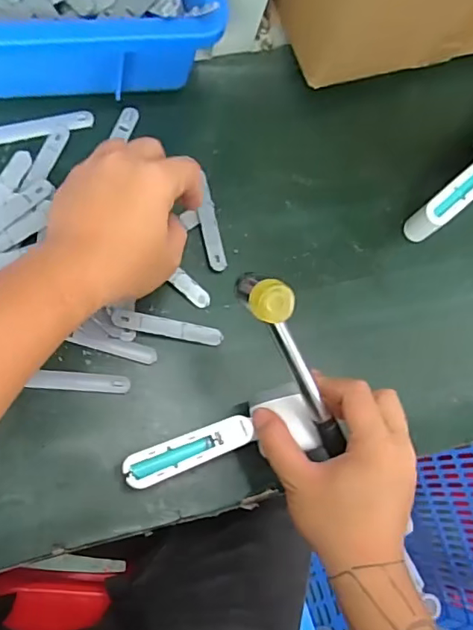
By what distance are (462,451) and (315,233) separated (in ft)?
2.258

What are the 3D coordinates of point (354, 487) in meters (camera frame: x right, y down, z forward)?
(0.078, 0.117, 0.341)

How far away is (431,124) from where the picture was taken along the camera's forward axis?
603mm

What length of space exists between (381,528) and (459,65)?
1.618 ft

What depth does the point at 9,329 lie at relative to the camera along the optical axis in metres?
0.266

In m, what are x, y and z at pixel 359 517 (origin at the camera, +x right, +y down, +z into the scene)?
(0.081, 0.137, 0.337)

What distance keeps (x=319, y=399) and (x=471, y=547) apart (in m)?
0.878

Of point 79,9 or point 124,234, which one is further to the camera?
point 79,9

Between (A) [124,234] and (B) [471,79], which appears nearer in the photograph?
(A) [124,234]

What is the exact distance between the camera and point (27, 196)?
0.442 m

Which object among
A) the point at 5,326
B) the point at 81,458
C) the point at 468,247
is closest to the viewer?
the point at 5,326

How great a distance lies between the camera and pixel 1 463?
1.230 ft

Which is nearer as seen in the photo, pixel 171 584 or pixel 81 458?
pixel 81 458

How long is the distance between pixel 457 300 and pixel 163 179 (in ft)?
1.017

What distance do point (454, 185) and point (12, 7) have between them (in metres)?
0.412

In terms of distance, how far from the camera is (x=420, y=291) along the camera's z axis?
521mm

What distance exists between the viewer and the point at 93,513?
377 mm

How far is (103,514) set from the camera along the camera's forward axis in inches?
14.90

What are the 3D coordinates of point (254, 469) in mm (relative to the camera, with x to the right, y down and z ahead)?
(15, 132, 426)

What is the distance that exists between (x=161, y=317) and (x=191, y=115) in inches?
7.73

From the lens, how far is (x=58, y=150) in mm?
473

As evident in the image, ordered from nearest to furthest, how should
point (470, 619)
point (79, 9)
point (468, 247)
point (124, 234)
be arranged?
point (124, 234) → point (79, 9) → point (468, 247) → point (470, 619)

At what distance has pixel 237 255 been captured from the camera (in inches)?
19.22
